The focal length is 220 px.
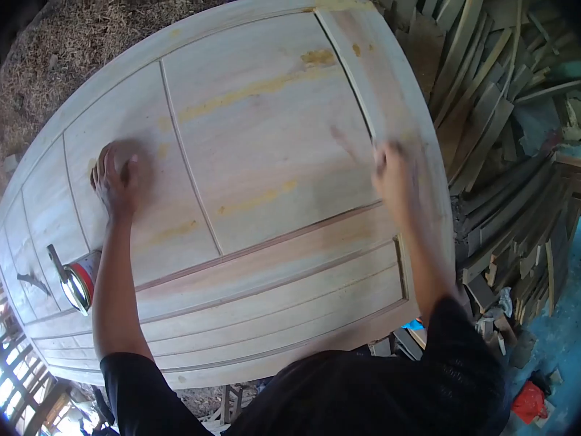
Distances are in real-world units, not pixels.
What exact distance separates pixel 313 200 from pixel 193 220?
226 millimetres

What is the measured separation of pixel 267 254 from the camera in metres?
0.414

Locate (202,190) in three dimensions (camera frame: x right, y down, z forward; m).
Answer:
(-0.159, -0.050, 0.382)

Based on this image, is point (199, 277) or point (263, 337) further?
point (263, 337)

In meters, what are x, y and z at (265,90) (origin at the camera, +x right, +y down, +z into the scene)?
(-0.047, -0.236, 0.362)

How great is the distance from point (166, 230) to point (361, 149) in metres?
0.405

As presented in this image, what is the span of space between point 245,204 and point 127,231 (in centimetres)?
23.3

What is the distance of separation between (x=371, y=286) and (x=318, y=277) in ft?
0.406

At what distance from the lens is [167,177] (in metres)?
0.366

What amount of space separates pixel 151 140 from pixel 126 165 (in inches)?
2.68

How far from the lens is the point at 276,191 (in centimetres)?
39.6

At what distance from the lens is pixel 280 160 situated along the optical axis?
0.386 m

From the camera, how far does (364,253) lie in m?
0.435

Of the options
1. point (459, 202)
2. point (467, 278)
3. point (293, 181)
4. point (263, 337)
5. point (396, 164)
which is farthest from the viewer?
point (459, 202)

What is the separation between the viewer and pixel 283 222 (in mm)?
409

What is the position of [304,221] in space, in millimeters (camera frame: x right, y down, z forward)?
(25, 7, 410)

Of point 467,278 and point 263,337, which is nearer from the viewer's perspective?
point 263,337

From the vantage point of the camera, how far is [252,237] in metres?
0.407

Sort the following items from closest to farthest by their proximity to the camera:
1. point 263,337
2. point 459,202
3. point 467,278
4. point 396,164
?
point 396,164
point 263,337
point 467,278
point 459,202

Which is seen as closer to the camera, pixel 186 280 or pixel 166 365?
pixel 186 280

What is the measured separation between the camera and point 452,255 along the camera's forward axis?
1.463 feet

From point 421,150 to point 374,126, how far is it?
12.4 cm

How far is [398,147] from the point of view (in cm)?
33.4
